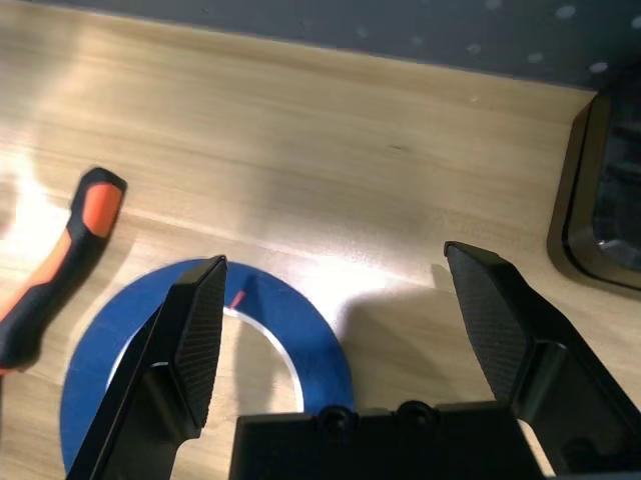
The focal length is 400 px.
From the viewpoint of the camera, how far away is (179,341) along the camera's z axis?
85mm

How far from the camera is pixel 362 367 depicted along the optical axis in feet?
0.557

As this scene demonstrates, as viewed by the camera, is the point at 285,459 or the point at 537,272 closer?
the point at 285,459

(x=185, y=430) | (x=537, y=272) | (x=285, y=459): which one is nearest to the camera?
(x=285, y=459)

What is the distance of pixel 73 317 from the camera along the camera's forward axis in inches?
7.47

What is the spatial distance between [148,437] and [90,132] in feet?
0.607

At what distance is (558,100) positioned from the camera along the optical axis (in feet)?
0.625

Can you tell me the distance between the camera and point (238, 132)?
198 mm

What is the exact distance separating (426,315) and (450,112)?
0.098 m

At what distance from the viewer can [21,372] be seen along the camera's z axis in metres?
0.186

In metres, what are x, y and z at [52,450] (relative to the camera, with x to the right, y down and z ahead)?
(-0.119, 0.095, 0.176)

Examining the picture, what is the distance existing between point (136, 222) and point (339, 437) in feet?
0.549

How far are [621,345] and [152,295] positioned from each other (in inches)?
8.01

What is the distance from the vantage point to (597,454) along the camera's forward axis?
0.068 m

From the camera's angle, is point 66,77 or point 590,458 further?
point 66,77

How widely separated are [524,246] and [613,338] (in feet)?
0.164

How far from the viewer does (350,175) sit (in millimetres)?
187

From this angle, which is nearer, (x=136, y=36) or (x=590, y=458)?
(x=590, y=458)

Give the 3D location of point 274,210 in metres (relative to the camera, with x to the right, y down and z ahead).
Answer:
(-0.019, -0.014, 0.188)

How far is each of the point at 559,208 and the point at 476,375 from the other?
8.3cm

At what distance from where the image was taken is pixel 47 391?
18.4 centimetres

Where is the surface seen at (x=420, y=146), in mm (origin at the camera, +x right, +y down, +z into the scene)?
(50, -44, 186)

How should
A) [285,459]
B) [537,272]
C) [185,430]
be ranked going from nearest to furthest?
[285,459] → [185,430] → [537,272]
